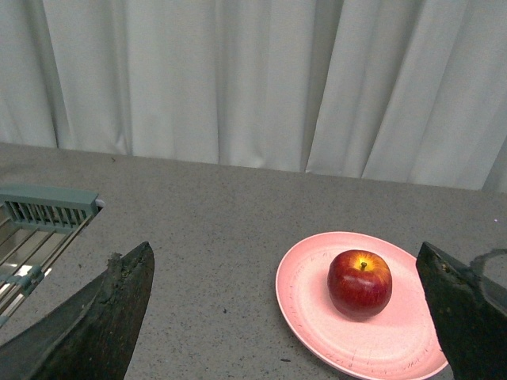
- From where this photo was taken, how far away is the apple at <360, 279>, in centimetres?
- Maybe 36.7 centimetres.
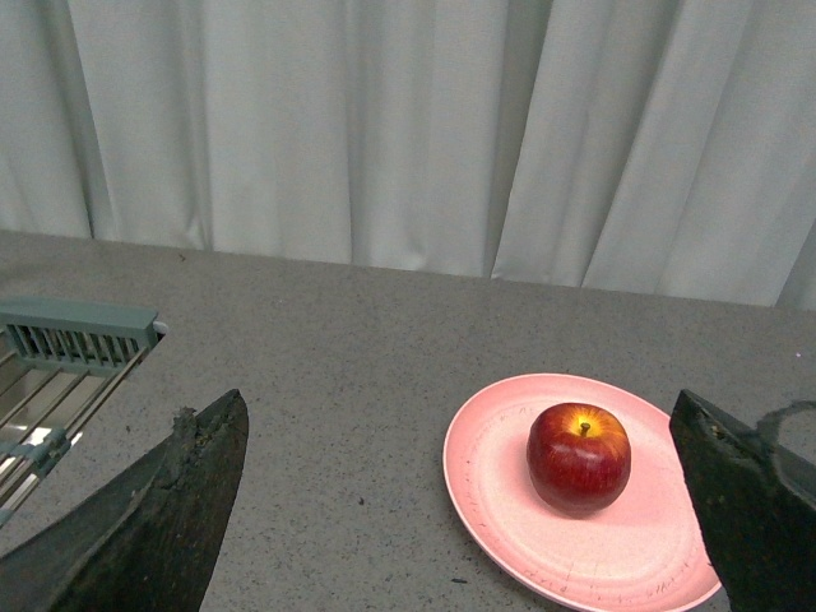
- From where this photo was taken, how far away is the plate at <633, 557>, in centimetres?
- Maybe 37.4 centimetres.
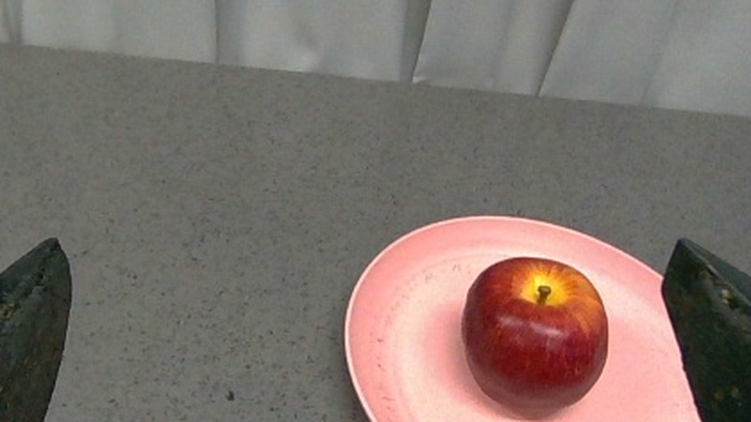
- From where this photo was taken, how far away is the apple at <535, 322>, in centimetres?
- Maybe 36.7 centimetres.
